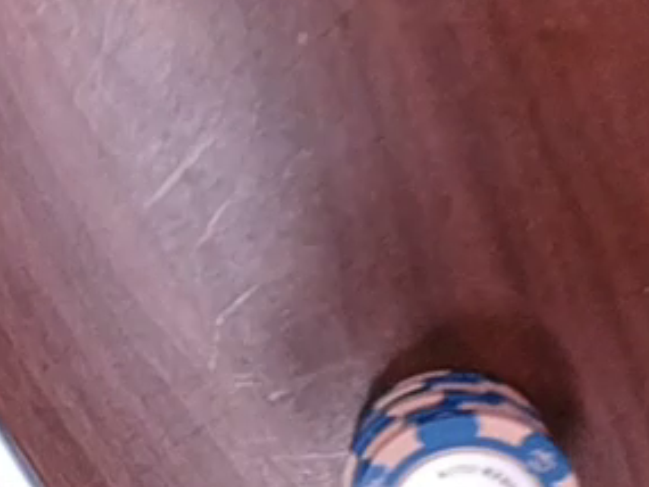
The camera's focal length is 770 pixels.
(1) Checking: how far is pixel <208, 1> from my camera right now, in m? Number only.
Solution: 0.135
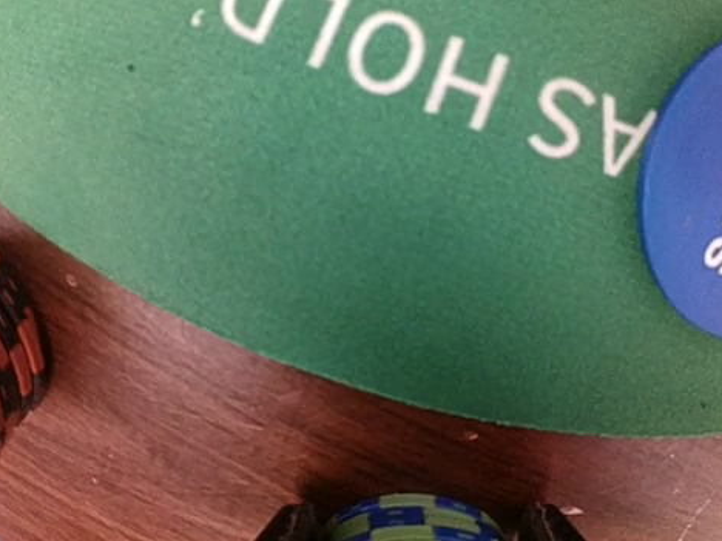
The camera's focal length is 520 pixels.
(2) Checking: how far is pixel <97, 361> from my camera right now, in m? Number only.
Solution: 0.089
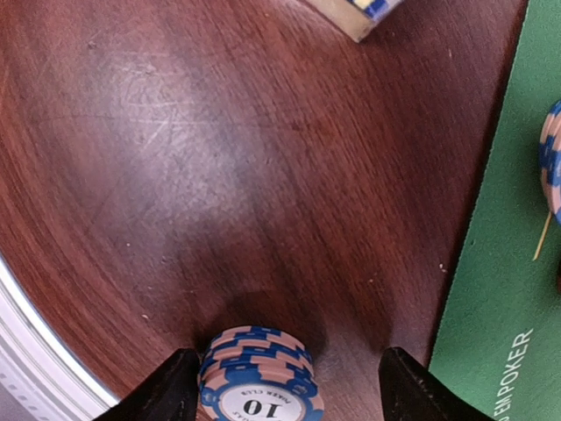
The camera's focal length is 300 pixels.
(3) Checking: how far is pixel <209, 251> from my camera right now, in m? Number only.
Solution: 0.085
